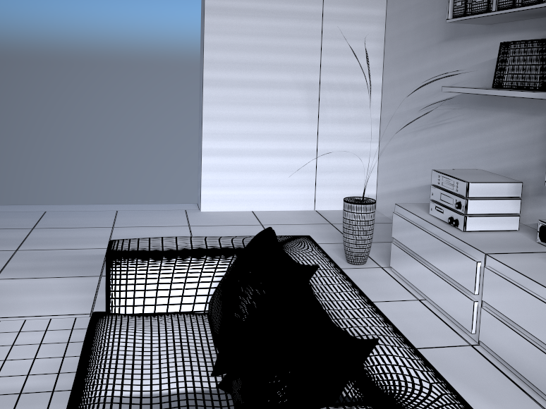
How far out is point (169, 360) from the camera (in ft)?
6.98

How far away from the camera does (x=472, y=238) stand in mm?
3238

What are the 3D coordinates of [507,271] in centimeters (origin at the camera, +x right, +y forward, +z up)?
(104, 279, -29)

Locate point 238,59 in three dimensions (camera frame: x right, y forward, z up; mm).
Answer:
(-304, 5432, 1286)

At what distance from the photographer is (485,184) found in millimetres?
3307

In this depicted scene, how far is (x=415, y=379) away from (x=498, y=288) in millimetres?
1465

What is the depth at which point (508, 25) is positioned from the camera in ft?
12.0

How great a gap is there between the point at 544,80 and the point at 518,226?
2.73 ft

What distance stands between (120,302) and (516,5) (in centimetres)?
241

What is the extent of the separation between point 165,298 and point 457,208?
1689 millimetres

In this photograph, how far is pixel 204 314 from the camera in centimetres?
256

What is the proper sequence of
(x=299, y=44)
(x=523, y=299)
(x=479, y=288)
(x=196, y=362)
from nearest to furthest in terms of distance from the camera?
(x=196, y=362)
(x=523, y=299)
(x=479, y=288)
(x=299, y=44)

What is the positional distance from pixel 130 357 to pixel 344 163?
3.96 meters

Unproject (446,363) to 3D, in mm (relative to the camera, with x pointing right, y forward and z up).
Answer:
(780, 2855, -709)

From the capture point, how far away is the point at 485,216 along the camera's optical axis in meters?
3.35

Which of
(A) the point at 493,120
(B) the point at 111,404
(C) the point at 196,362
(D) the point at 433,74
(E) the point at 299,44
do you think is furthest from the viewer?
(E) the point at 299,44

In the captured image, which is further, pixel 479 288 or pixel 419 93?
pixel 419 93

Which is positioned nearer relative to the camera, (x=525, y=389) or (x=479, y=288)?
(x=525, y=389)

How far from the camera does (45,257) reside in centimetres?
420

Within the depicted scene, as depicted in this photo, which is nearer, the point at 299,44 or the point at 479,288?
the point at 479,288

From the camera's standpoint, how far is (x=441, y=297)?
11.1ft

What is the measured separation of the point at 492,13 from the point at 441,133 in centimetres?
136

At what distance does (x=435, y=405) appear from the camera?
1415 millimetres
